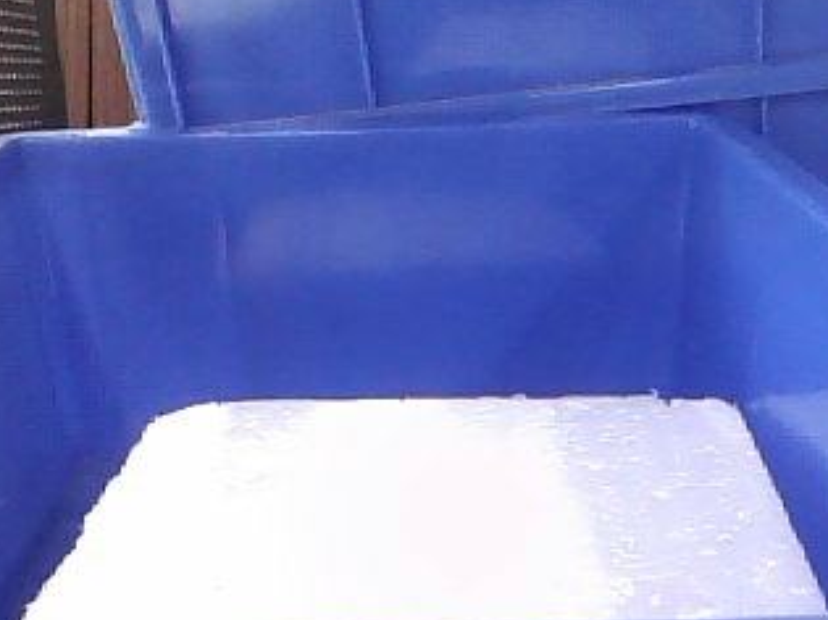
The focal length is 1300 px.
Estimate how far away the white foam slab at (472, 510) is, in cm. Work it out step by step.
True size ~ 23.9 cm
Edges: (85, 528), (776, 497)
Apparent size = sqrt((776 - 85)**2 + (528 - 497)**2) = 692 px
Distance from the camera = focal length * true size / apparent size = 1300 * 23.9 / 692 = 44.9 cm
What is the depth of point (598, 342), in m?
0.654
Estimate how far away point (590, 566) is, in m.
0.408
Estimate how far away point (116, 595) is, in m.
0.408
